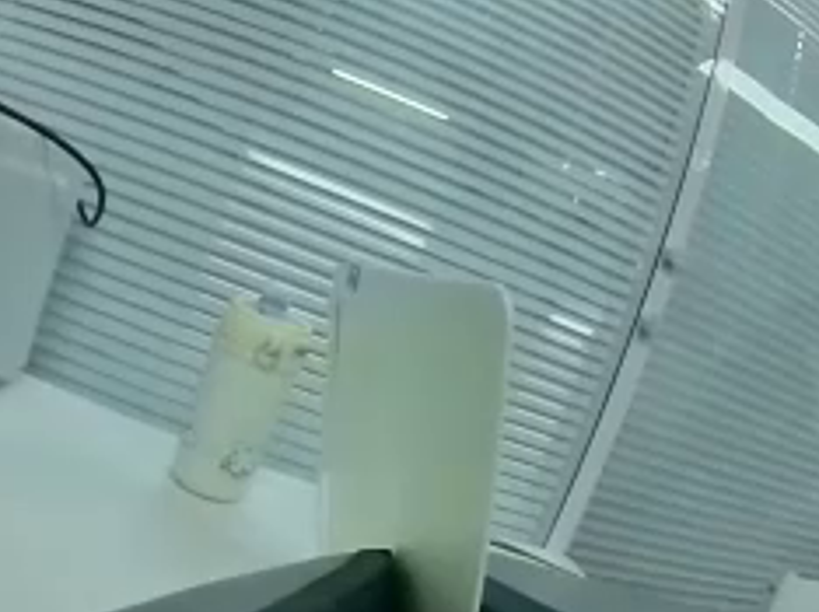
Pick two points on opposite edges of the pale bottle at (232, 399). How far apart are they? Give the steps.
Real size ≈ 7.5 cm
Opposite edges: (201, 384), (277, 422)
Apparent size = √((277 - 201)² + (422 - 384)²) = 85 px
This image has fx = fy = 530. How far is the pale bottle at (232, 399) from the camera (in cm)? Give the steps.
Distance = focal length × real size / apparent size = 530 × 7.5 / 85 = 46.8 cm
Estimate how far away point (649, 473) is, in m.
0.687
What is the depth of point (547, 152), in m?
0.641
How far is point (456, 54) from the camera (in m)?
0.619
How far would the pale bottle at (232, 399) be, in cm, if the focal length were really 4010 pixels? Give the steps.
Distance = focal length × real size / apparent size = 4010 × 7.5 / 85 = 353.8 cm
